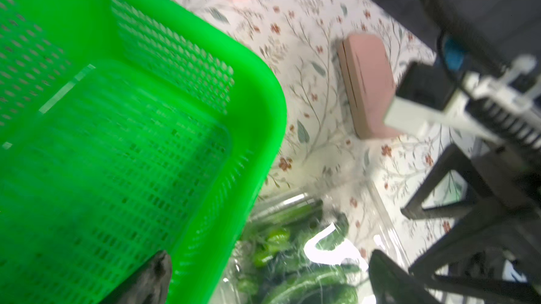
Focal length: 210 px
To line the hand up with the pink case at column 368, row 76, how far left or right, and how far up or down? Answer in a sentence. -> For the TCP to aim directly at the pink case at column 368, row 76, the required in-plane correction is 0.151m to the right and 0.034m up.
Looking at the gripper, is the green basket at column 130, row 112 off to its left or its right? Tell me briefly. -> The green basket is positioned to the gripper's left.
in my own camera frame should I move up or down so I'm pointing straight at the green basket
Answer in a sentence. -> To face the green basket head-on, the arm should shift in its camera frame up.
